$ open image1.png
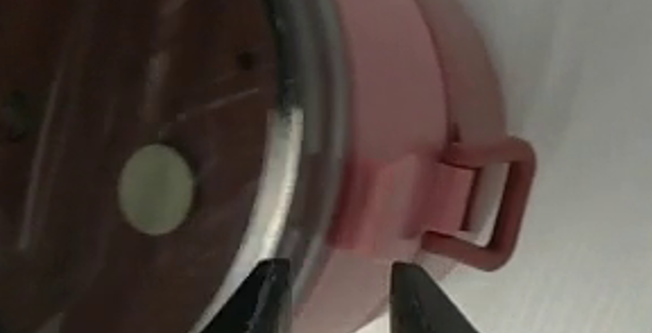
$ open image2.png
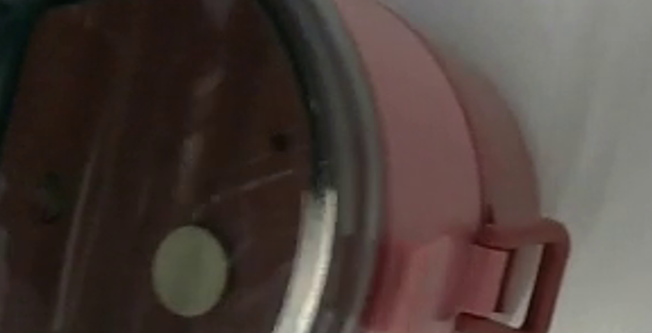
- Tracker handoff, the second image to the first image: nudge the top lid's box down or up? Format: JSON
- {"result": "up"}
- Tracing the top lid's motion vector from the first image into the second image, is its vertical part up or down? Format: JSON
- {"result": "down"}
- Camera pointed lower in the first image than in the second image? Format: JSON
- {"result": "yes"}
